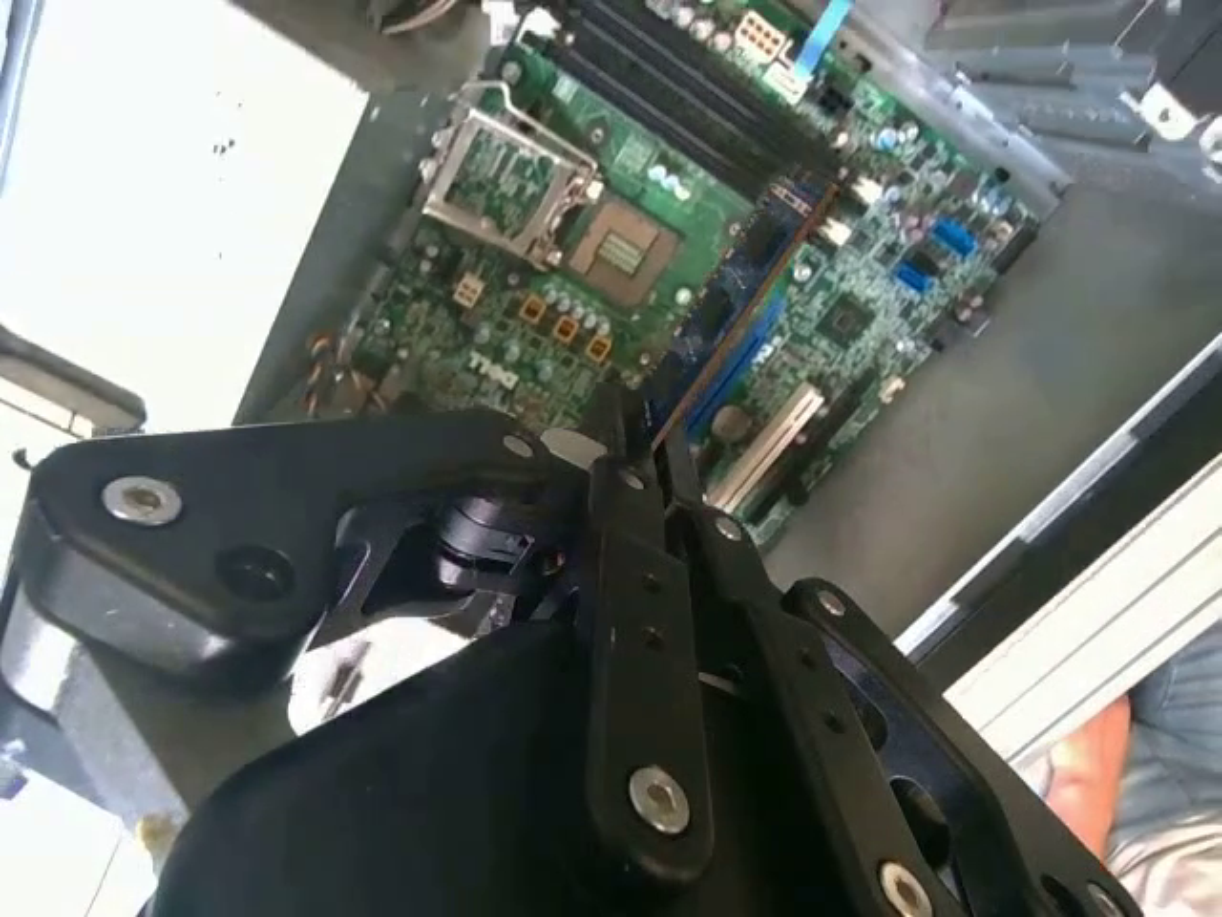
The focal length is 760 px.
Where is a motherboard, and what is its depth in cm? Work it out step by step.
Pixel: (680, 201)
Endpoints: (434, 140), (888, 404)
Apparent size = √((888 − 434)² + (404 − 140)²) = 525 px
True size ≈ 25.0 cm
Depth = focal length × true size ÷ apparent size = 760 × 25.0 ÷ 525 = 36.2 cm
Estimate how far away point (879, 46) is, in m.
0.325
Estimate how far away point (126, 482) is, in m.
0.073
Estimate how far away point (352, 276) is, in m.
0.317
